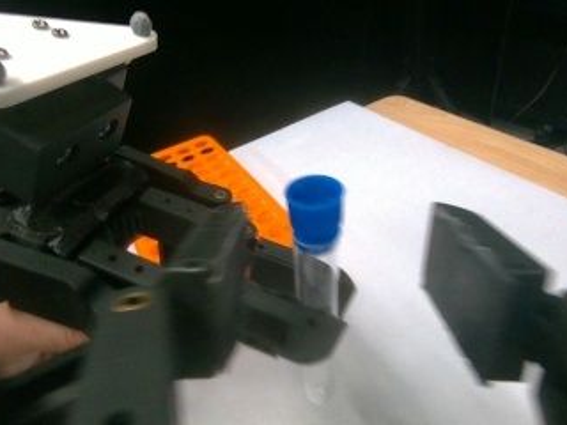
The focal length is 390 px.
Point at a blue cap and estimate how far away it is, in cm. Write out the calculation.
Location: (314, 190)
Edges: (314, 176), (314, 250)
Apparent span = 250 - 176 = 74 px
Actual span ~ 2.1 cm
Distance = focal length * actual span / apparent span = 390 * 2.1 / 74 = 11.1 cm
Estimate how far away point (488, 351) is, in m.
0.074
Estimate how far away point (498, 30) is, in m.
1.312
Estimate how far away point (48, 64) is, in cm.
11.8
